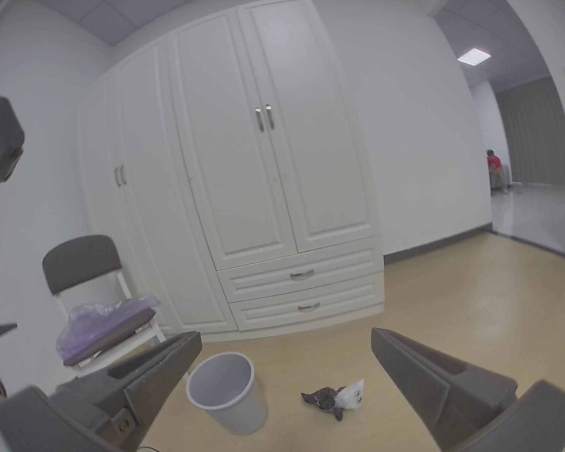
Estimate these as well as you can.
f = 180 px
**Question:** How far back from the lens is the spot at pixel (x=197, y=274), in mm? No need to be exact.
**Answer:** 851mm

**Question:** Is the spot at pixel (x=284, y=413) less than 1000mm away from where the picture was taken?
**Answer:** Yes

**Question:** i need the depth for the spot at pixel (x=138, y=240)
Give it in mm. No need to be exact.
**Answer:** 828mm

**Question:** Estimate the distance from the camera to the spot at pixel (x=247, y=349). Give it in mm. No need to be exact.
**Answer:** 837mm

